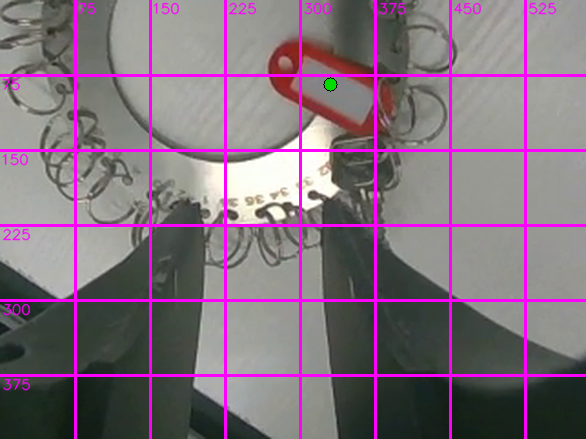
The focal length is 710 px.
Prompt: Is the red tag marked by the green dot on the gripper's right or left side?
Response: right

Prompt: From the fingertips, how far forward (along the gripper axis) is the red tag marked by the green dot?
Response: 0.097 metres

